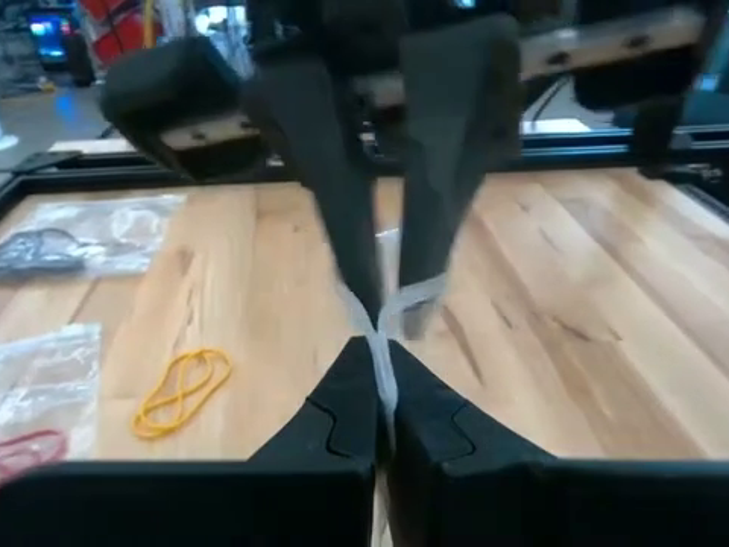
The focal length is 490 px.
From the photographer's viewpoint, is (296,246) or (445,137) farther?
(296,246)

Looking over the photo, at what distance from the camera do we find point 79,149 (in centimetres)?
61.7

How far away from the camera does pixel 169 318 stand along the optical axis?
1.190 ft

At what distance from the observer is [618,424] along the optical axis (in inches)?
11.35

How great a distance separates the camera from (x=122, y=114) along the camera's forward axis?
6.35 inches

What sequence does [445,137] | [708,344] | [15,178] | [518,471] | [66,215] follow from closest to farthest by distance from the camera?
[518,471], [445,137], [708,344], [66,215], [15,178]

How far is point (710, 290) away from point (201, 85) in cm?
40.9

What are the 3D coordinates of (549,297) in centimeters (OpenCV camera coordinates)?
(14.2, 1.8, 39.0)

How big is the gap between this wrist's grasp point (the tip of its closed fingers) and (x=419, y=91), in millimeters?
76

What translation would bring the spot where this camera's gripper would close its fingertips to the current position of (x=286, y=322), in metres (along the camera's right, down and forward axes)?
(-0.061, 0.016, 0.251)

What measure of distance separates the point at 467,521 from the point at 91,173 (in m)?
0.619

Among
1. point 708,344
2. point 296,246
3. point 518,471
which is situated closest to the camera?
point 518,471

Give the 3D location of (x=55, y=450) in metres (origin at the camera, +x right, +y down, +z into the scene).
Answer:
(-0.175, 0.100, 0.263)

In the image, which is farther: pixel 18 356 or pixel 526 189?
pixel 526 189

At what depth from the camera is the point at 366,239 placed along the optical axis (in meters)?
0.133

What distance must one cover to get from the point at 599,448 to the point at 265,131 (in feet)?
0.800

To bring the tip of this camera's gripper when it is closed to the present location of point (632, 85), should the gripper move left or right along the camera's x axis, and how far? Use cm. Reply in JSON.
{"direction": "right", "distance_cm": 8.3}

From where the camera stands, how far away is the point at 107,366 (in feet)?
1.048

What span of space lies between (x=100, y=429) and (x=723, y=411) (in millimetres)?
365

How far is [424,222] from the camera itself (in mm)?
129

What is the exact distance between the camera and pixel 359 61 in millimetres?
151

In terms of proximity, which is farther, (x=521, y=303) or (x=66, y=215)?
(x=66, y=215)

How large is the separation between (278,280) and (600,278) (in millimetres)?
263

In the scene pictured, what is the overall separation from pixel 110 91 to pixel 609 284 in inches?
14.94

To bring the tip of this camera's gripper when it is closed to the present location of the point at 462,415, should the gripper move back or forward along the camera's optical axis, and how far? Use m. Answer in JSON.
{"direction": "back", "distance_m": 0.040}

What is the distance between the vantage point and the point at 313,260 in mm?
432

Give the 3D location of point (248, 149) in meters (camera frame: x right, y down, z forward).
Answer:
(-0.047, -0.050, 0.197)
